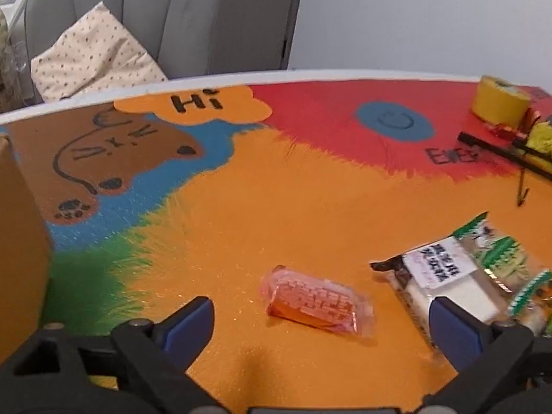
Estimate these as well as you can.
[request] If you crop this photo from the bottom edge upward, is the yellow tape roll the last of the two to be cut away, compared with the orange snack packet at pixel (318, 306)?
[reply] Yes.
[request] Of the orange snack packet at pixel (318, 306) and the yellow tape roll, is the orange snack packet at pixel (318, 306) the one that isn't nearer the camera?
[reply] No.
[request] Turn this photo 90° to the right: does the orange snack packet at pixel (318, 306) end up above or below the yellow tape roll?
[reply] Above.
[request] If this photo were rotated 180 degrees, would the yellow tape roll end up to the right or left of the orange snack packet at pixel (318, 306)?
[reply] Left.
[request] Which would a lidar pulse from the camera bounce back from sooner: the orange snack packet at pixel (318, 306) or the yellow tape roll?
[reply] The orange snack packet.
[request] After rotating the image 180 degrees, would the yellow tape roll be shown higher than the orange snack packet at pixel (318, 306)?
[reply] No.
